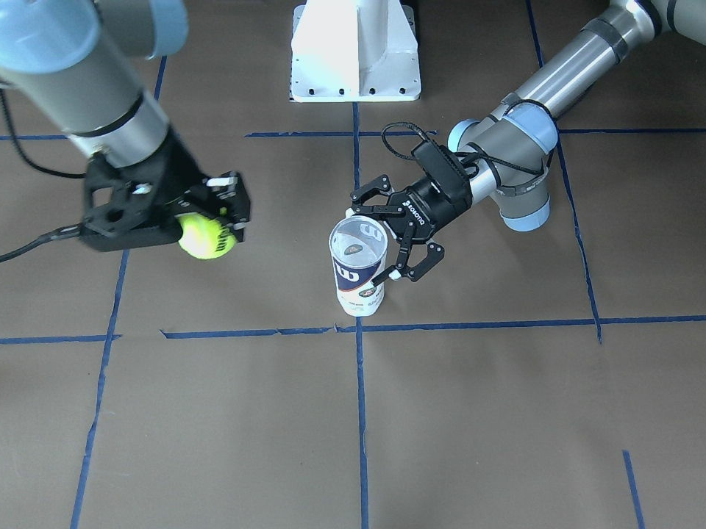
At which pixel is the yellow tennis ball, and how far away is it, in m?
(203, 237), 0.569 m
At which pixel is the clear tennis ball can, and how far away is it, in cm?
(359, 244), 75.6 cm
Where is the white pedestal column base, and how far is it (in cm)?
(364, 51), 99.1 cm
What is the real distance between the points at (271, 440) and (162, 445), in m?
0.160
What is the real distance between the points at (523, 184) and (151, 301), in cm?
62.0
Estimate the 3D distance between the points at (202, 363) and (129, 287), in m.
0.188
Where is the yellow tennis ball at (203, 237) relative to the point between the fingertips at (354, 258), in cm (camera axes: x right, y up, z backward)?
-15.9, 2.1, 12.2
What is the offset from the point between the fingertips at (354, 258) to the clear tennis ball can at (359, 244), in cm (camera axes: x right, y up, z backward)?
0.3, 2.2, -6.4
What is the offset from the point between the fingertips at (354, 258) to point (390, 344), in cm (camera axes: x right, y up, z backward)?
4.9, -13.8, -13.0
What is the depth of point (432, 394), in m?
0.794
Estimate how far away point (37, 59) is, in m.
0.340
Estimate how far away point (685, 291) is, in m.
0.888
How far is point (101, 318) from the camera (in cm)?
82.1
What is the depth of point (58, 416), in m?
0.758
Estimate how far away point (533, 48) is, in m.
1.118
